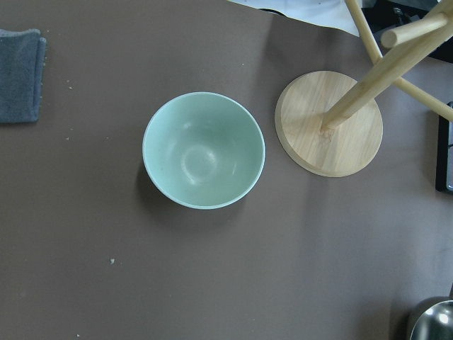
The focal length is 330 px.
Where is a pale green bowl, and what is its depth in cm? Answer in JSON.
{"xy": [203, 142], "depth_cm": 40.5}
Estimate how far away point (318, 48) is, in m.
0.48
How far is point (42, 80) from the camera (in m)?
0.41
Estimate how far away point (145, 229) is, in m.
0.38
